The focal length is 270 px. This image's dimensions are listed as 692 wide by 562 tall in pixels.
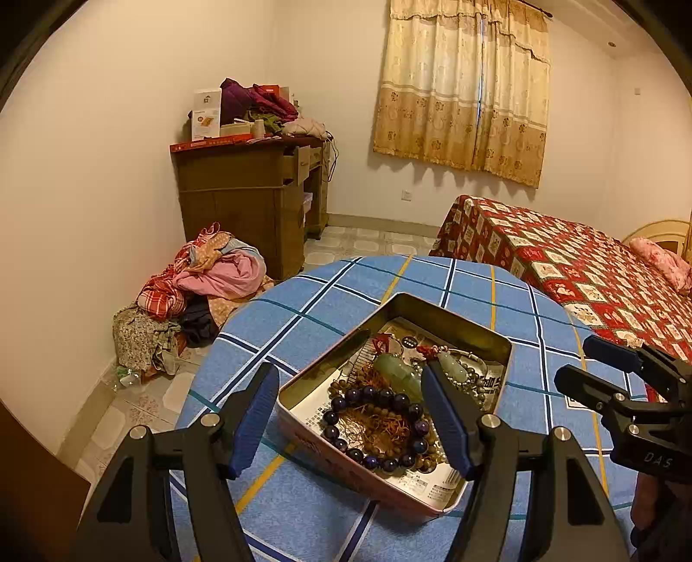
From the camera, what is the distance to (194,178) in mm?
1014

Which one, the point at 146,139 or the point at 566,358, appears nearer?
the point at 566,358

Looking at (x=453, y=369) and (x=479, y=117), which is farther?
(x=479, y=117)

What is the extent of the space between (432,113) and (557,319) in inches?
76.27

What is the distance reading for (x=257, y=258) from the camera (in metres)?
1.104

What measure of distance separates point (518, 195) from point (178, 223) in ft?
8.406

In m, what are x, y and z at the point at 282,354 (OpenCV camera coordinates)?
(-0.067, 0.057, 0.260)

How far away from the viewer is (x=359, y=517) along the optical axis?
0.139 metres

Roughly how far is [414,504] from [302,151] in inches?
47.58

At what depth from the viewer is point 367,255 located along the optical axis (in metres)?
1.881

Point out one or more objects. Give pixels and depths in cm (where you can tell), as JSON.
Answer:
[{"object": "dark purple bead bracelet", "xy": [376, 428]}, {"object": "wooden desk", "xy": [251, 199], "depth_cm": 106.4}, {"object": "blue plaid cloth", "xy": [312, 316], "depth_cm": 31.5}, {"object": "pale jade pendant", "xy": [450, 363], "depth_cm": 24.1}, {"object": "pink metal tin", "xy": [498, 342], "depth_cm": 25.2}]

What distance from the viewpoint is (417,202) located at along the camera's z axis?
6.942 ft

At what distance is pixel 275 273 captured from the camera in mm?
1290

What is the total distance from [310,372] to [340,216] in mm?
2188

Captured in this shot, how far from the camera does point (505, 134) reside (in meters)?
1.558

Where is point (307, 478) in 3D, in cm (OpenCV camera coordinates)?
(-3.1, 13.3, 16.1)

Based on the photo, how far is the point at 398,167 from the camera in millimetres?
1963

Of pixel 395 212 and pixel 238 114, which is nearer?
pixel 238 114
